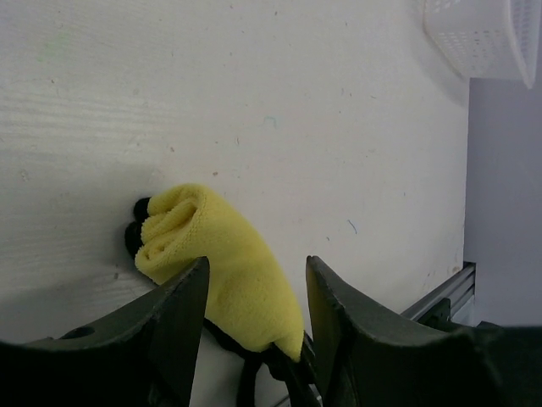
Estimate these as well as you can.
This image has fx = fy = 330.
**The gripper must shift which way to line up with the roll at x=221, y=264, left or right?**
left

